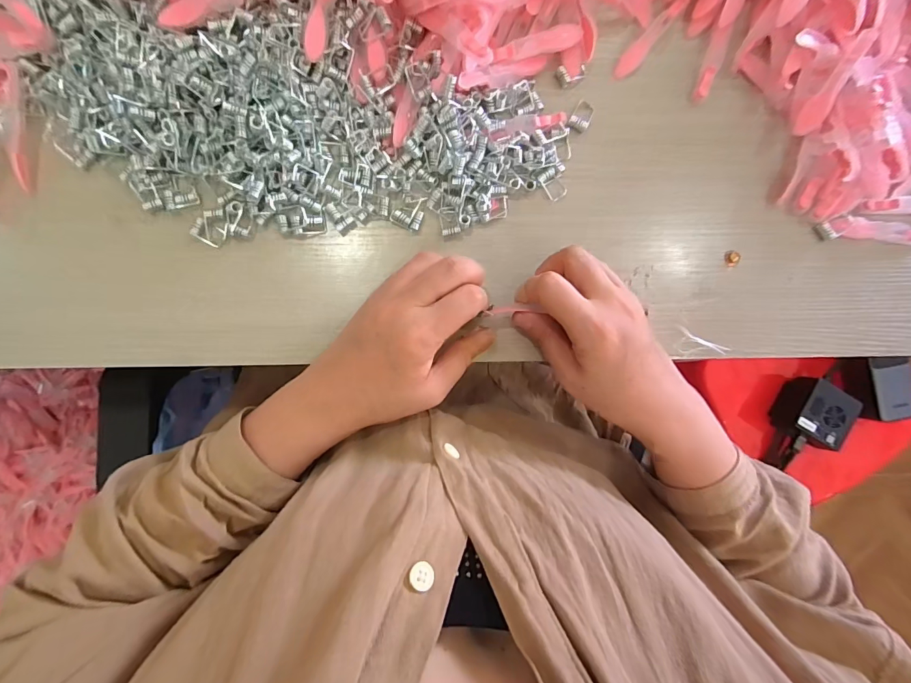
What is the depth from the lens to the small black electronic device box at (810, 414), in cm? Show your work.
Opposite edges: (779, 391), (851, 430)
Physical size across the view ≈ 11.6 cm
Size in the image = √((851 − 779)² + (430 − 391)²) = 82 px
Focal length ≈ 410 px
Distance = focal length × physical size / size in the image = 410 × 11.6 / 82 = 58.0 cm
